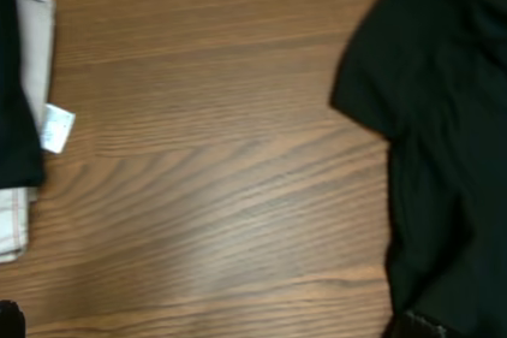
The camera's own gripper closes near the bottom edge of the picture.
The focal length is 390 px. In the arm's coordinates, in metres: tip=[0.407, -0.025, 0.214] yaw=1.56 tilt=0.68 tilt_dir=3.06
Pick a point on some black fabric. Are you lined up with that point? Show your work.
Black fabric: pixel (467, 69)
Spot straight below the gripper: (191, 287)
Gap right in the image ~ 0.247 m
Gap up in the image ~ 0.195 m
Image right, in the arm's axes = (cos(yaw), sin(yaw)) = (cos(1.56), sin(1.56)) = (0.011, 1.000)
Image up, in the arm's axes = (-sin(yaw), cos(yaw)) = (-1.000, 0.011)
Move = gap right * image right + gap up * image up = 0.247 * (0.011, 1.000) + 0.195 * (-1.000, 0.011) = (-0.192, 0.249) m
New position = tip + move = (0.407, -0.025) + (-0.192, 0.249) = (0.215, 0.224) m
Length of the move = sqrt((-0.192)**2 + 0.249**2) = 0.314 m
Lined up (within 0.02 m)? 0.314 >= 0.02, so no
